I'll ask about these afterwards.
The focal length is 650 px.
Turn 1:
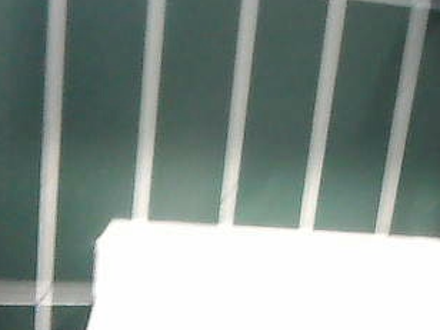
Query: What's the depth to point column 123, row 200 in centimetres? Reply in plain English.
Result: Looks like 60.7 cm.
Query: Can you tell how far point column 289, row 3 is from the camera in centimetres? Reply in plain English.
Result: The camera is 56.2 cm from point column 289, row 3.
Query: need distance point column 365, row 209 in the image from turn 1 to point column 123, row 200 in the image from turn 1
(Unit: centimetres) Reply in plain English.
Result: Roughly 22.6 cm in a straight line.
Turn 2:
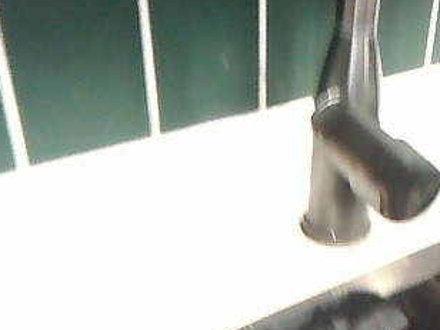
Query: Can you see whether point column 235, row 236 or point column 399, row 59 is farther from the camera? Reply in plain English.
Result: The farther one is point column 399, row 59.
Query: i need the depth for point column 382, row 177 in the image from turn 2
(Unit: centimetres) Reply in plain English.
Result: Roughly 31.8 cm from the viewpoint.
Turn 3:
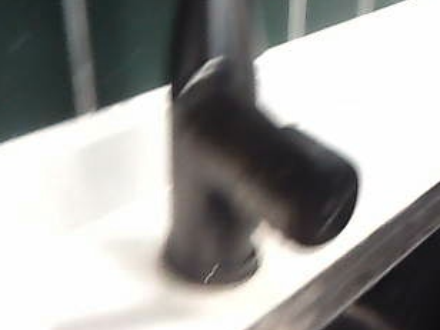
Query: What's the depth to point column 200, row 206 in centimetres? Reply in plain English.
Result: The camera is 29.1 cm from point column 200, row 206.
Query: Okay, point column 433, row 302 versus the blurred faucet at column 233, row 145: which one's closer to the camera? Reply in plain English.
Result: The blurred faucet at column 233, row 145, by the look of it.
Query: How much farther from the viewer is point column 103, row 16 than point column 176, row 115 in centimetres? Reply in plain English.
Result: 4.5 cm behind.
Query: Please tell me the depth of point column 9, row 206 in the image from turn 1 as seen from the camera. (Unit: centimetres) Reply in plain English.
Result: Around 60.3 cm.
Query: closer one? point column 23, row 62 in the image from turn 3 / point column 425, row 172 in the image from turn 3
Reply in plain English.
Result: Point column 23, row 62 in the image from turn 3 is closest.
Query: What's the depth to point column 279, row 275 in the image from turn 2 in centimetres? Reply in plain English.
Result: Close to 39.1 cm.
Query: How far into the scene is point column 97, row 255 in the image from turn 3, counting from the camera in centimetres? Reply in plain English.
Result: Looks like 33.2 cm.
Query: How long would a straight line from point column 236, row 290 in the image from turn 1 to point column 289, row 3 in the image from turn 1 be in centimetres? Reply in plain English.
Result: Estimated: 27.1 cm.
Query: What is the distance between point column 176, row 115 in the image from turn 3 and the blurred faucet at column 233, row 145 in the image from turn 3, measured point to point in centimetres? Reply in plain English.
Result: Straight line: 3.3 cm.
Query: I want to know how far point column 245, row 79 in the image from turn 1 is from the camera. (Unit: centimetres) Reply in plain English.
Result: I'd say 58.0 cm.
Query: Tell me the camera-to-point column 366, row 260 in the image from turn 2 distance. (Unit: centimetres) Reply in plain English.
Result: Looks like 39.8 cm.
